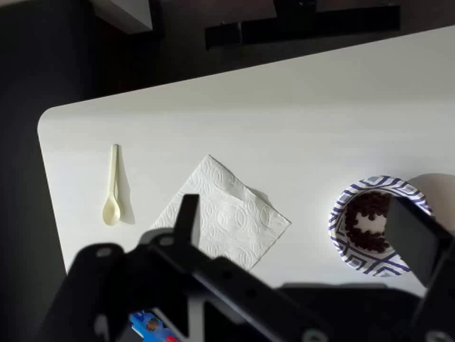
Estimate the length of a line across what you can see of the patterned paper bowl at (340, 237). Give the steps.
Actual span ≈ 14.8 cm
Opposite edges: (359, 271), (394, 177)
Apparent span = √((394 − 359)² + (271 − 177)²) = 100 px
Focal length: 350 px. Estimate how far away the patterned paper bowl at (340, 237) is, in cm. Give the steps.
Depth = focal length × actual span / apparent span = 350 × 14.8 / 100 = 51.8 cm
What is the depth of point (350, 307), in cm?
8.8
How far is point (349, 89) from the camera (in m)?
0.526
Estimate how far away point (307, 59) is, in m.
0.535
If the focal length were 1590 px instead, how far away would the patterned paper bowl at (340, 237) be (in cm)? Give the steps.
Depth = focal length × actual span / apparent span = 1590 × 14.8 / 100 = 235.3 cm
